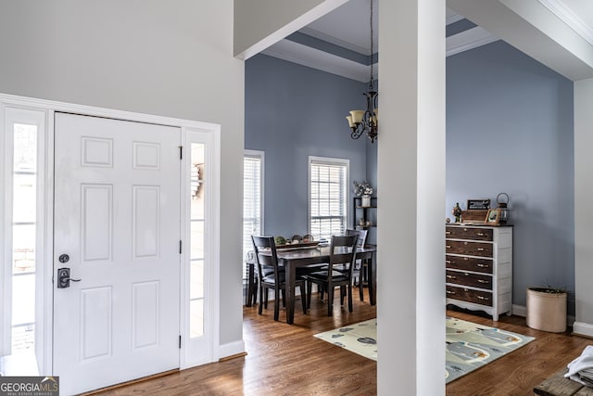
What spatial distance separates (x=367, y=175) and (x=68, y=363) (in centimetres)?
548

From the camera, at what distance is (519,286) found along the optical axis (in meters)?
5.00

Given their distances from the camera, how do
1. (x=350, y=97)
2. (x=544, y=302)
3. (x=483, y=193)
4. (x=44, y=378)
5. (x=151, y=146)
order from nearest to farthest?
(x=44, y=378) → (x=151, y=146) → (x=544, y=302) → (x=483, y=193) → (x=350, y=97)

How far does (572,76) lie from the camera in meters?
4.27

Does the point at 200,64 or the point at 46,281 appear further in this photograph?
the point at 200,64

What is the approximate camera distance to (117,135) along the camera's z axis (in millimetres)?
2996

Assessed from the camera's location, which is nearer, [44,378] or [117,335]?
[44,378]

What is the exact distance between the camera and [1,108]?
255 centimetres

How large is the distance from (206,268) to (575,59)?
13.6 ft

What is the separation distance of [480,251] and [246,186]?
10.6 feet

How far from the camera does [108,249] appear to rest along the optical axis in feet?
9.70

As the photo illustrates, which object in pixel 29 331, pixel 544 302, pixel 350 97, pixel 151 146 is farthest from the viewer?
pixel 350 97

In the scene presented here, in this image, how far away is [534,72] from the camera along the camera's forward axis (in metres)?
4.88

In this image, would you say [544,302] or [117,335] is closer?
[117,335]

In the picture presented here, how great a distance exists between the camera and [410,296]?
1858 mm

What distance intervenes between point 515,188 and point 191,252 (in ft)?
13.8

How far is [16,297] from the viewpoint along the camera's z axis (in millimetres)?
2609

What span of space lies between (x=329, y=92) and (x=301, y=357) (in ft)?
14.6

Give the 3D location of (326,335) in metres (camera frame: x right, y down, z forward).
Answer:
(0.32, 1.48, 4.14)

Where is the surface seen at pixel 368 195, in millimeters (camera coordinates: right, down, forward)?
(1277, -49, 6836)

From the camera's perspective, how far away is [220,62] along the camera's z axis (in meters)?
3.52

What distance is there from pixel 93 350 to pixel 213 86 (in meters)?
2.36

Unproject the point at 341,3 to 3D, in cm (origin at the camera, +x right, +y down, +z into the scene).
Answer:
(30, -131, 259)
